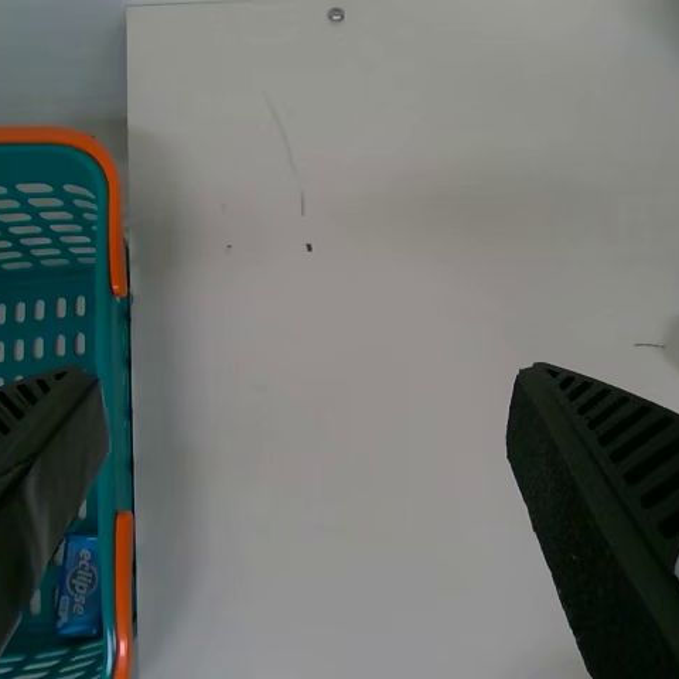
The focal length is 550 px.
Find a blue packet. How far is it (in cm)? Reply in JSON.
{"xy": [78, 587], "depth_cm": 44.1}
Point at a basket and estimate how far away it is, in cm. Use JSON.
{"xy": [12, 258], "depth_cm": 49.0}
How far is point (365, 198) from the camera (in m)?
0.416
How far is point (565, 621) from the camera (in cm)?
34.6
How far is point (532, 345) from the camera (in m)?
0.392
